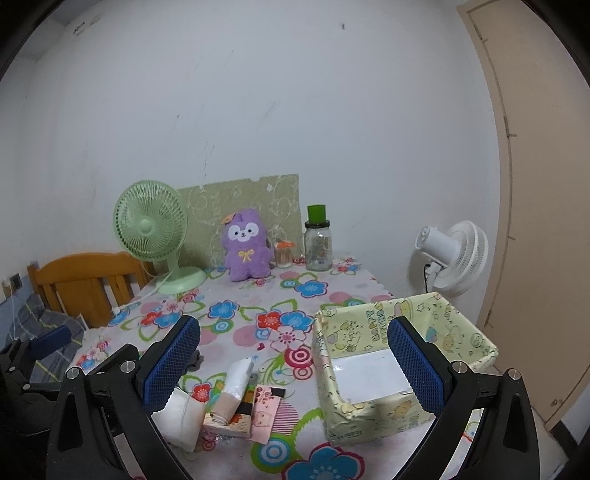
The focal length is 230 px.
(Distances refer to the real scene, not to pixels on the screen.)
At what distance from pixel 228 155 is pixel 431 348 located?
0.73 m

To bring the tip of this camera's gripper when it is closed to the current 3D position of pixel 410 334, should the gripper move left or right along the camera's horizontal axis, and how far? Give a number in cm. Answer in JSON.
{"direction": "right", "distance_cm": 5.3}

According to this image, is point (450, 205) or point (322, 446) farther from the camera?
point (450, 205)

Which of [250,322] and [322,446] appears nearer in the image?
[322,446]

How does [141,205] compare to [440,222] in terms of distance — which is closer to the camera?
[141,205]

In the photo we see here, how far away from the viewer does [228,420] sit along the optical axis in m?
0.19

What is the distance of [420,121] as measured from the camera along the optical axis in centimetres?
67.6

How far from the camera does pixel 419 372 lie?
73 mm

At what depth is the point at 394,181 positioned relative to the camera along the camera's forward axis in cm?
74.4

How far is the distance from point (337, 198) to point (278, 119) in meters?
0.33

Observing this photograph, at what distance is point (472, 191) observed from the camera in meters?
0.79

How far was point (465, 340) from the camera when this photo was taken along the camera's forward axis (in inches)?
8.22

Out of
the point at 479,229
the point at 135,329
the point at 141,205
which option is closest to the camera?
the point at 135,329

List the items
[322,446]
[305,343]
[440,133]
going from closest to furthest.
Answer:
[322,446] → [305,343] → [440,133]

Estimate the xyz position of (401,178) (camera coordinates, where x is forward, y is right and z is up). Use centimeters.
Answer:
(74.3, 40.0, 27.7)

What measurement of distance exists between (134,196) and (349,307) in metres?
0.54

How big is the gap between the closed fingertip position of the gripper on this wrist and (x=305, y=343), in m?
0.27

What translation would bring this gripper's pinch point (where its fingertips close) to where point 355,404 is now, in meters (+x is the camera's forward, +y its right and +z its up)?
(0.021, 0.050, -0.086)

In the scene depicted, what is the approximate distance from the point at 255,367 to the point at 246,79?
807 millimetres

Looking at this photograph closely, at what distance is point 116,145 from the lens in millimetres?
577

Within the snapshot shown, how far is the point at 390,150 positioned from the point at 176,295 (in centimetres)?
84.9

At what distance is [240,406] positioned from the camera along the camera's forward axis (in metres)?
0.21

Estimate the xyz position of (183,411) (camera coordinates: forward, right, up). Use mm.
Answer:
(191, -125, -180)

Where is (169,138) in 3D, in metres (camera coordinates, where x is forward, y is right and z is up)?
(0.612, -0.415, 0.386)

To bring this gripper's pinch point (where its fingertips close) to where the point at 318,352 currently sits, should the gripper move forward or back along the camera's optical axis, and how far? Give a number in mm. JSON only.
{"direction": "forward", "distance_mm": 101}

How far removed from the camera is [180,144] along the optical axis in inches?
24.68

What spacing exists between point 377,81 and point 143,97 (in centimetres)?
85.7
